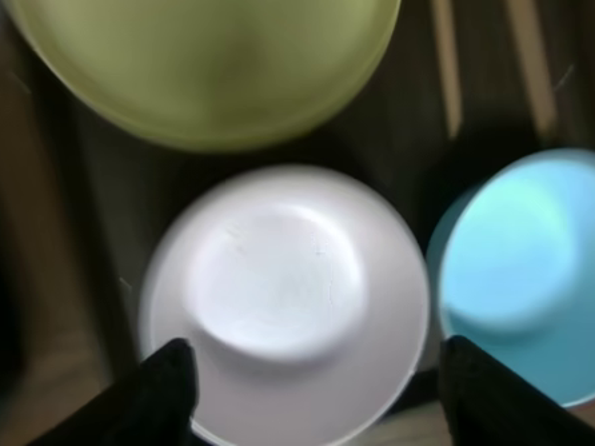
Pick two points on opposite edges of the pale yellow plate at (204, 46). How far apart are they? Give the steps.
Actual size ≈ 15.6 cm
Edges: (42, 58), (380, 58)
Size in pixels = 380 - 42 = 338 px
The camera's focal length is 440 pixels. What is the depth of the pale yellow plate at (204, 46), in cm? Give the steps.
Depth = focal length * actual size / size in pixels = 440 * 15.6 / 338 = 20.3 cm
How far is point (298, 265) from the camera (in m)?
0.217
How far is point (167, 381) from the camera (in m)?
0.077
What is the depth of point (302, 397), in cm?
21.7
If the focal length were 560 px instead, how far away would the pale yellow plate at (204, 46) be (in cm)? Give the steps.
Depth = focal length * actual size / size in pixels = 560 * 15.6 / 338 = 25.8 cm
